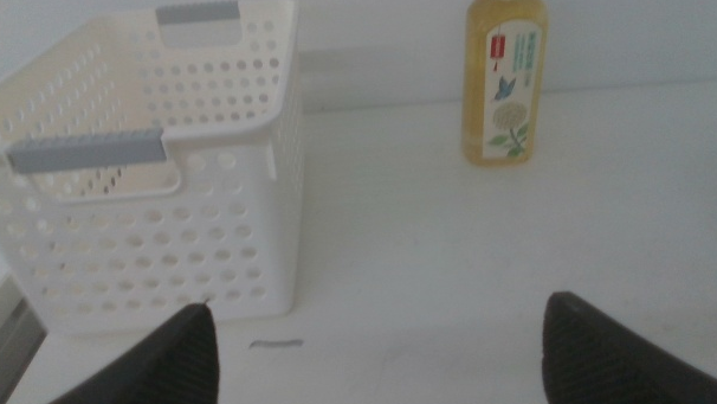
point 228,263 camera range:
31.3 centimetres
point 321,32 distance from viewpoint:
57.6 centimetres
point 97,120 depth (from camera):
44.9 centimetres
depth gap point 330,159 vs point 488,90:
8.8 centimetres
